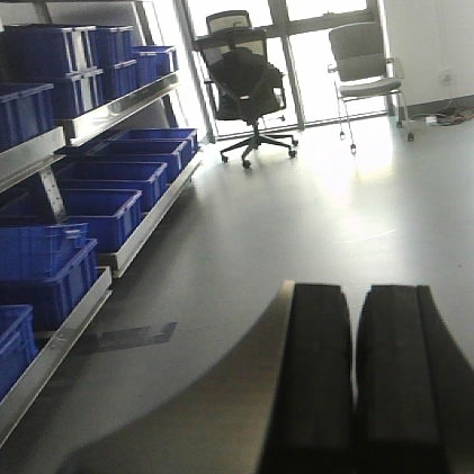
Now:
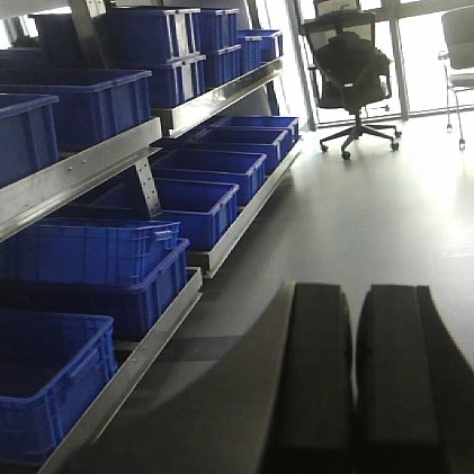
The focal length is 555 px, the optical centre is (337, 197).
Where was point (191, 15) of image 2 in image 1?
[87, 32]
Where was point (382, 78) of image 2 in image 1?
[276, 90]
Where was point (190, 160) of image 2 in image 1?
[91, 171]
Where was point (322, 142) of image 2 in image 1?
[222, 153]
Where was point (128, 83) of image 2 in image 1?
[32, 95]
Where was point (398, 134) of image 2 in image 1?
[295, 143]
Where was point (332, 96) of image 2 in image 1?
[229, 108]
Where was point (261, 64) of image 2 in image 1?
[157, 78]
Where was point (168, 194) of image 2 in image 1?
[71, 202]
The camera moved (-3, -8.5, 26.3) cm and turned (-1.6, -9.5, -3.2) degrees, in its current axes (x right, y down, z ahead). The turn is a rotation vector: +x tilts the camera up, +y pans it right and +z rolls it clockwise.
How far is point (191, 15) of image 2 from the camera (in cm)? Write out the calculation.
In image 1: (87, 32)
Lens distortion: small
With the camera's turn undone = (87, 32) rotated by (1.6, 9.5, 3.2) degrees = (199, 14)
Shift in x = 199 − 191 = 8 px, too small to triangulate
Depth ≈ 208.6 cm
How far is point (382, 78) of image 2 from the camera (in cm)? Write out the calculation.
In image 1: (276, 90)
Lens distortion: small
With the camera's turn undone = (276, 90) rotated by (1.6, 9.5, 3.2) degrees = (375, 74)
Shift in x = 375 − 382 = -7 px, too small to triangulate
Depth ≈ 383.6 cm
